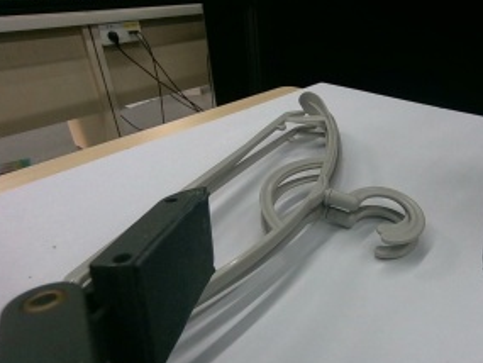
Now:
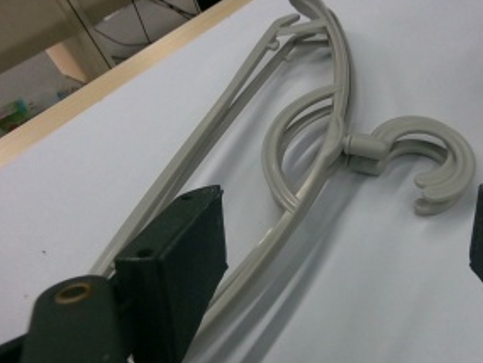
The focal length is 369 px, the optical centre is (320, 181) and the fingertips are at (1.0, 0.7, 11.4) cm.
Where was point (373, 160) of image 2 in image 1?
[346, 213]
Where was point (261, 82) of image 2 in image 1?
[266, 152]
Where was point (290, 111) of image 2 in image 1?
[287, 168]
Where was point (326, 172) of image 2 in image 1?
[309, 214]
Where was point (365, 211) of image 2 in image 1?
[334, 250]
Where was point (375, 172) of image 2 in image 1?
[347, 224]
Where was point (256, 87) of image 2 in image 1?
[261, 155]
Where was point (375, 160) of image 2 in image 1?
[348, 213]
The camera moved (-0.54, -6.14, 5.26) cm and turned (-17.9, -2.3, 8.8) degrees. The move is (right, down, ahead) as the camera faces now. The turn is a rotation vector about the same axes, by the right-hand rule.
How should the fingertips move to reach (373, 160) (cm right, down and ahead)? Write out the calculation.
Same point in image 1: (346, 213)
Lens distortion: small
Without the rotation = (346, 213) rotated by (17.9, 2.3, -8.8) degrees = (357, 91)
Parallax in y = 91 - 160 = -69 px
Pixels from centre = 91 - 181 = -90 px
Depth = (focal length * move down - pixels from centre * move ahead) / parallax = (369 * (-6.14) - (-90) * 5.26) / (-69) = (-2265.66 - (-473.4)) / (-69) = -1792.26 / (-69) = 26.0 cm
Right of the camera = (x - centre x) * depth / focal length = (373 - 320) * 26.0 / 369 = 3.7 cm
Down from the camera = (y - centre y) * depth / focal length = (160 - 181) * 26.0 / 369 = -1.5 cm
From the fingertips = (right, down, depth) - fingertips = (3.7, -1.5, 26.0) - (1.0, 0.7, 11.4) = (2.7, -2.2, 14.6) cm
Would closing now pinch that exact spot? no
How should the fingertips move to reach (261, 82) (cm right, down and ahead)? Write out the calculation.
Same point in image 1: (266, 152)
Lens distortion: small
Without the rotation = (266, 152) rotated by (17.9, 2.3, -8.8) degrees = (264, 38)
Parallax in y = 38 - 82 = -44 px
Pixels from centre = 38 - 181 = -143 px
Depth = (focal length * move down - pixels from centre * move ahead) / parallax = (369 * (-6.14) - (-143) * 5.26) / (-44) = (-2265.66 - (-752.18)) / (-44) = -1513.48 / (-44) = 34.4 cm
Right of the camera = (x - centre x) * depth / focal length = (261 - 320) * 34.4 / 369 = -5.5 cm
Down from the camera = (y - centre y) * depth / focal length = (82 - 181) * 34.4 / 369 = -9.2 cm
From the fingertips = (right, down, depth) - fingertips = (-5.5, -9.2, 34.4) - (1.0, 0.7, 11.4) = (-6.5, -9.9, 23.0) cm
Would closing now pinch that exact spot? no
